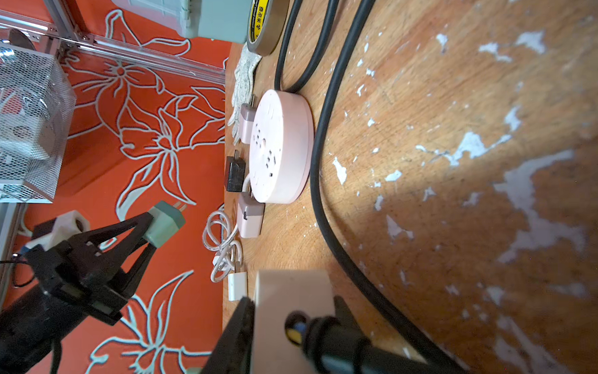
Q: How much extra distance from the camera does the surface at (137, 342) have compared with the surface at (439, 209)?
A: approximately 40.0 cm
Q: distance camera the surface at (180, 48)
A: approximately 65.6 cm
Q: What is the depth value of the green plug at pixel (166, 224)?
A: approximately 28.9 cm
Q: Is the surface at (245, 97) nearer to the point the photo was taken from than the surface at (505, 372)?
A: nope
